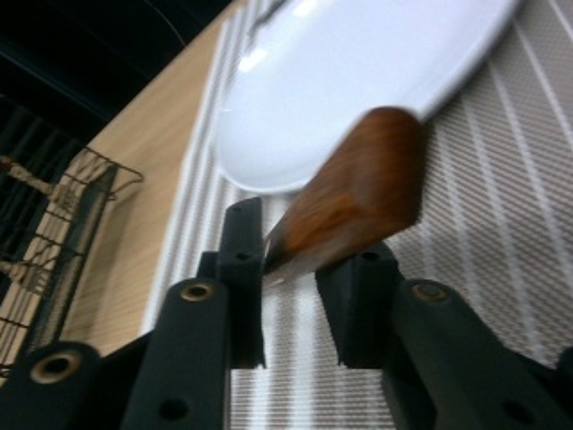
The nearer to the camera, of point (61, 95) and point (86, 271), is point (86, 271).
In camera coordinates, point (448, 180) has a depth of 6 in.
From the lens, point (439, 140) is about 7 in away.
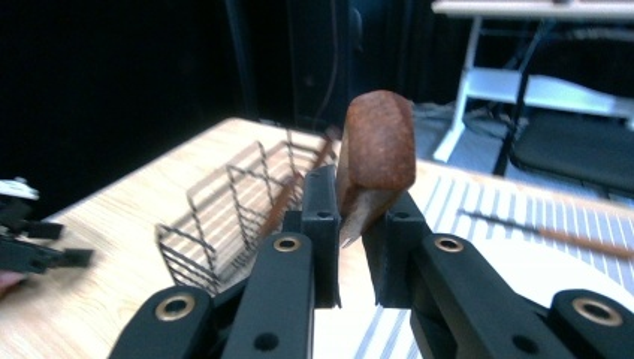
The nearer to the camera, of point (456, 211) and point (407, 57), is point (456, 211).
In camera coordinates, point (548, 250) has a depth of 16 in.
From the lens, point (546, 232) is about 17 in away.
